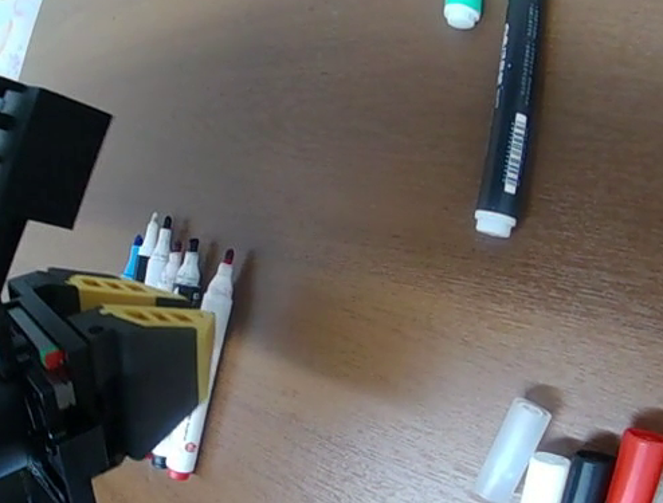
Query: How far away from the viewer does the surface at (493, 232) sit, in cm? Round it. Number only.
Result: 20
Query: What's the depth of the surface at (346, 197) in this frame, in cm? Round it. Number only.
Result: 25
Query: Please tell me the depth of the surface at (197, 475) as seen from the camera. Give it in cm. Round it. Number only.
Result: 30
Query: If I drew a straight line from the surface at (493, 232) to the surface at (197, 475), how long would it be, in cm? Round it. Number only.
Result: 21
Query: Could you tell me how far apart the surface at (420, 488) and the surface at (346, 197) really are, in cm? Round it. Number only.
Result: 13
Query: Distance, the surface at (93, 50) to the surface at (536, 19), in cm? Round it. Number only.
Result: 41
